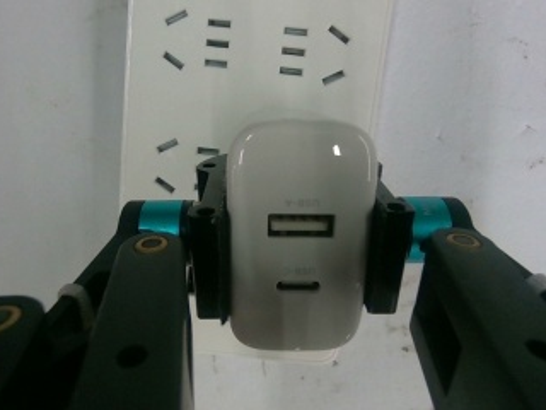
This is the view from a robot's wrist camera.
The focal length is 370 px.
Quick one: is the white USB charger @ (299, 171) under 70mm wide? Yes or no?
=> Yes
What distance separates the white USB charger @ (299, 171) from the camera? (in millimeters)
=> 87mm or so.
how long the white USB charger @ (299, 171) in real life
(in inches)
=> It's about 2.3in long.
